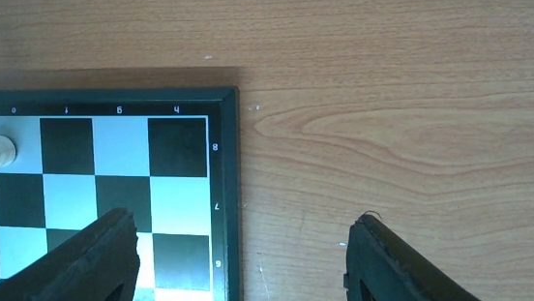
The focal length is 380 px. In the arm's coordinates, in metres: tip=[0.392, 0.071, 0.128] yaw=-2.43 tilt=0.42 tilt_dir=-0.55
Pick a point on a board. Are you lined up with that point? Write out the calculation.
Board: pixel (154, 153)
Spot straight below the gripper: (273, 149)
Offset right in the image ≈ -0.062 m
Offset up in the image ≈ -0.001 m
Image right, in the arm's axes = (cos(yaw), sin(yaw)) = (cos(-2.43), sin(-2.43)) = (-0.757, -0.653)
Image up, in the arm's axes = (-sin(yaw), cos(yaw)) = (0.653, -0.757)
Move = offset right * image right + offset up * image up = -0.062 * (-0.757, -0.653) + (-0.001) * (0.653, -0.757) = (0.046, 0.041) m
Target = tip + move = (0.392, 0.071) + (0.046, 0.041) = (0.438, 0.112) m
Distance to move = sqrt(0.046^2 + 0.041^2) = 0.062 m
Lined up (within 0.02 m)? 0.062 >= 0.02, so no
